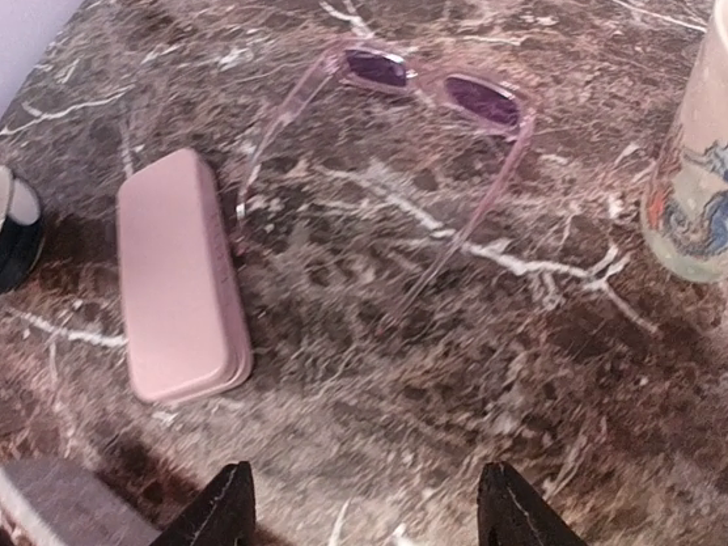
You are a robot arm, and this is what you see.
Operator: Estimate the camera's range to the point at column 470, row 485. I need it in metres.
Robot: ~0.204 metres
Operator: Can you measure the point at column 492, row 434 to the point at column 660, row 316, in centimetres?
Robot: ~11.1 centimetres
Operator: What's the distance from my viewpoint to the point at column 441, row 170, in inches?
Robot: ~10.4 inches
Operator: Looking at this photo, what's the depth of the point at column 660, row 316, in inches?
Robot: ~8.1 inches
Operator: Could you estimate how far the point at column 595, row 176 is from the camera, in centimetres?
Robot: ~24.1 centimetres
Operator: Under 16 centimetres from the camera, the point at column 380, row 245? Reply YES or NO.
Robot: NO
